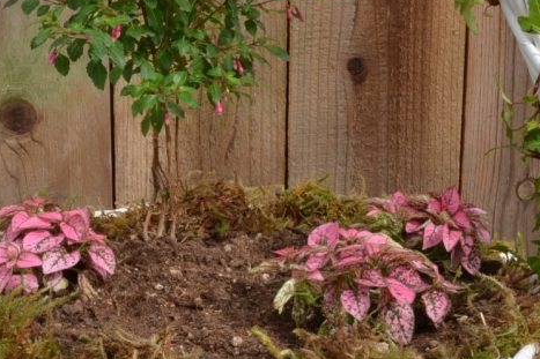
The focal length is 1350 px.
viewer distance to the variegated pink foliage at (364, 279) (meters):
0.94
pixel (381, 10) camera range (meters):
1.36
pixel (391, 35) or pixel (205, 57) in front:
pixel (205, 57)
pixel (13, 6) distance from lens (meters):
1.33
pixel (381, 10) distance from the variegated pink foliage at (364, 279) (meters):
0.48
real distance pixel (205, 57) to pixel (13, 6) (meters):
0.36
